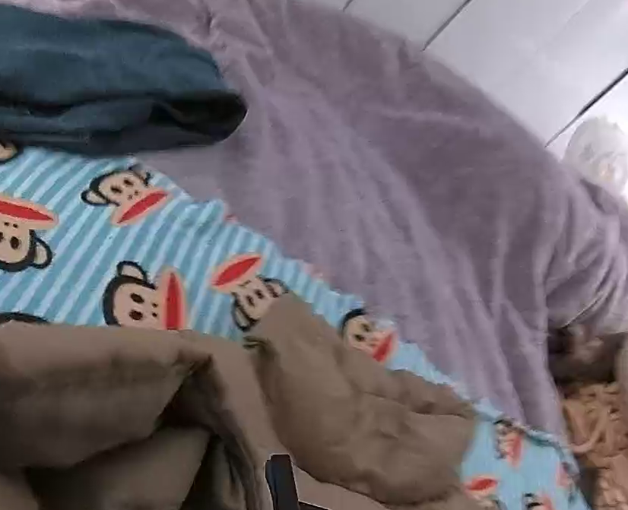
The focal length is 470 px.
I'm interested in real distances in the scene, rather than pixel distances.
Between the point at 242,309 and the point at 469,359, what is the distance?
0.374 meters

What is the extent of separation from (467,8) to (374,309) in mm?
1766

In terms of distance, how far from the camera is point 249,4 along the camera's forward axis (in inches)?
29.34

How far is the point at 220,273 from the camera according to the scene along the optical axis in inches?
16.28

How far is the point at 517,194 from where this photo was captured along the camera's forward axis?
767 millimetres

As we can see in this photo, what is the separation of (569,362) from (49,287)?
80.0 cm

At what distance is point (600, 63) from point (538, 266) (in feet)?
5.409

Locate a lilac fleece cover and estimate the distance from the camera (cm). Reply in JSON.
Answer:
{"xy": [395, 134], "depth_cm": 83.8}

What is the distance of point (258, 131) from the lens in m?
0.602

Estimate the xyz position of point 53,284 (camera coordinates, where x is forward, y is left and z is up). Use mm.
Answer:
(303, 187, -16)

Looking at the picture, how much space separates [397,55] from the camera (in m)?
0.885

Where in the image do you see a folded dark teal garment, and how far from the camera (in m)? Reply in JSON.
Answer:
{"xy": [30, 74], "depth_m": 0.379}

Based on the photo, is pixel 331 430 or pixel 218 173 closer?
pixel 331 430

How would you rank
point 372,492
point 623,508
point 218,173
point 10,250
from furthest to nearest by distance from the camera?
point 623,508
point 218,173
point 372,492
point 10,250

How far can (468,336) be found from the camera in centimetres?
66.5

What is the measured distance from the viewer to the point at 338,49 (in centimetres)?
84.4

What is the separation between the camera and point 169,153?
486 mm

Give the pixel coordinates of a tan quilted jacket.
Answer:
(61, 461)

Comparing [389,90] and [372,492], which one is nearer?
[372,492]

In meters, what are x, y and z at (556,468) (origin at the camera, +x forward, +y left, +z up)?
(0.578, -0.373, -0.290)
